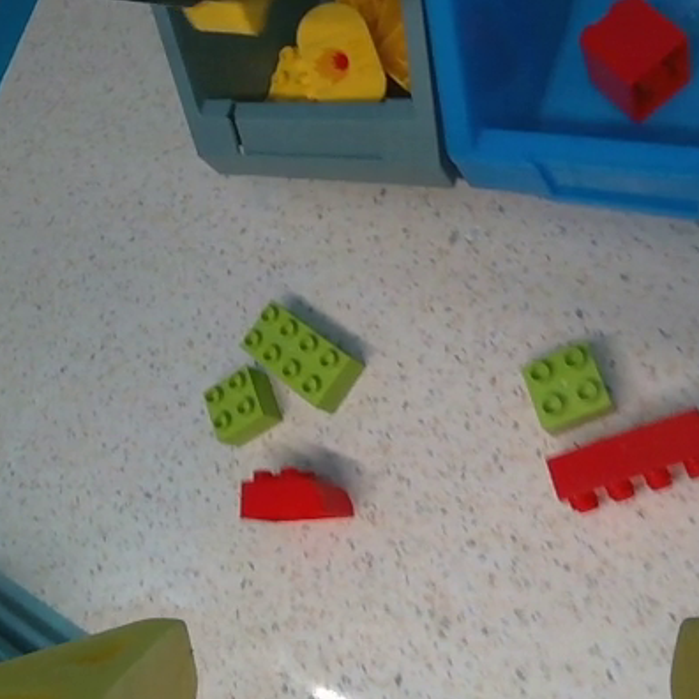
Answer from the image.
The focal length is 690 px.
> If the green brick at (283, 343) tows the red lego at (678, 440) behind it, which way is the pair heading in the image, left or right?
left
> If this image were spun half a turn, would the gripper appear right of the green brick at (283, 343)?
no
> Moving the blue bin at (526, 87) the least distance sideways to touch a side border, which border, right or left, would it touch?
right
